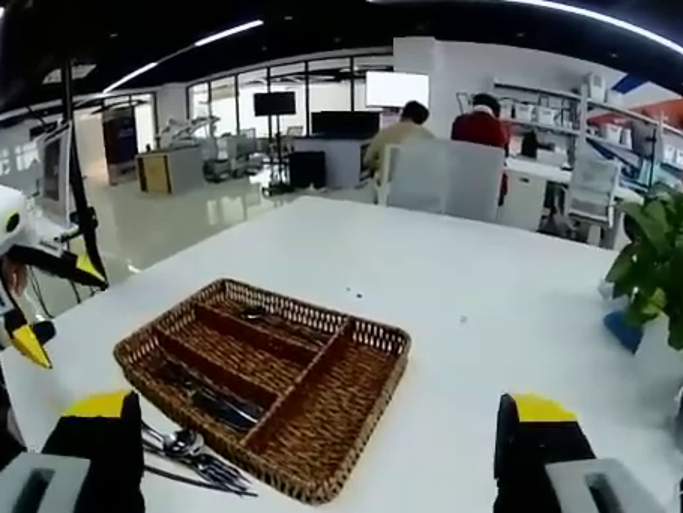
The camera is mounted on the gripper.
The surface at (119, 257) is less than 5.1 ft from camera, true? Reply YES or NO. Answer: NO
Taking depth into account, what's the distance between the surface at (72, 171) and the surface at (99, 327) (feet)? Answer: 1.5 ft
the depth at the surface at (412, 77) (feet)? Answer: 8.7 ft
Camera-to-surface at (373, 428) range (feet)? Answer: 1.0 ft
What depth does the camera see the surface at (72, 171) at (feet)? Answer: 2.0 ft
